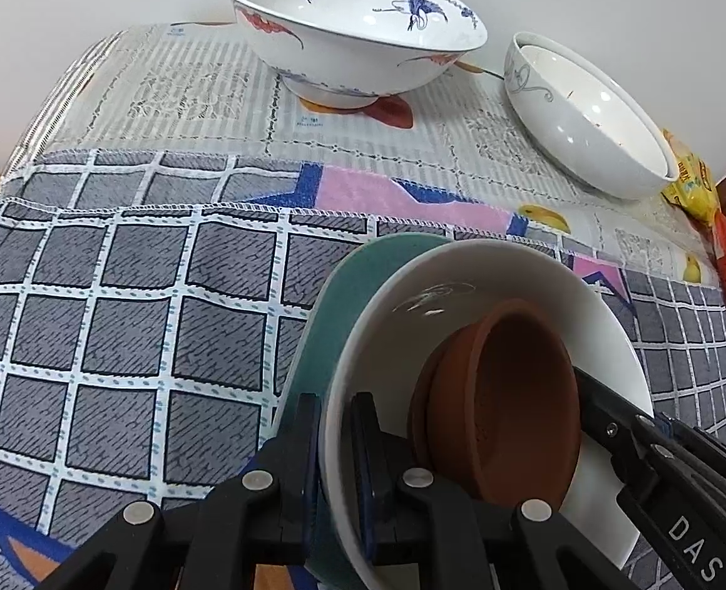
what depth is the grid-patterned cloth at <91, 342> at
~12.9 cm
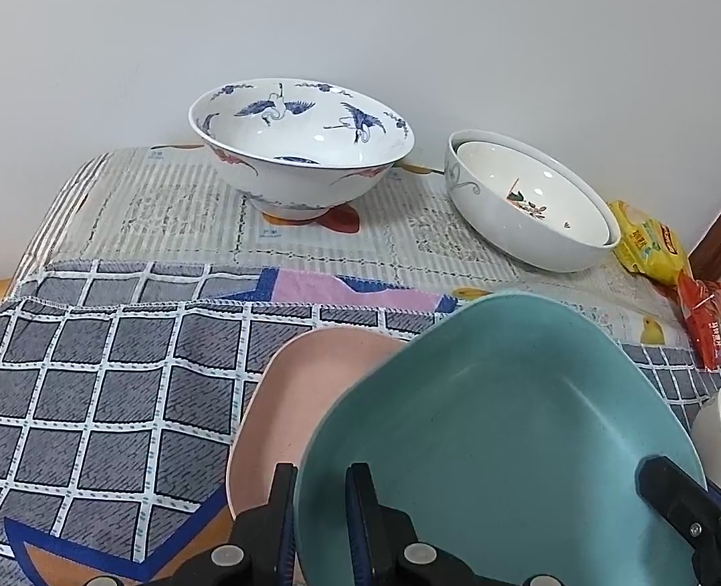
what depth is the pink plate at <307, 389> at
~20.8 cm
